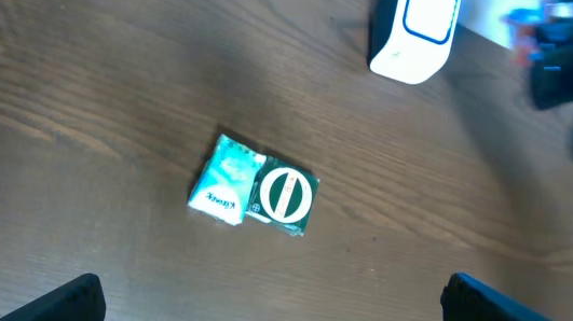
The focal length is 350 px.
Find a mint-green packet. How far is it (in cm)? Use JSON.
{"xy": [220, 195], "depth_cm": 32.7}
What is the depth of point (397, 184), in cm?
43.9
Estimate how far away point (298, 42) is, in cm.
43.5
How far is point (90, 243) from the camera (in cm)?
30.8
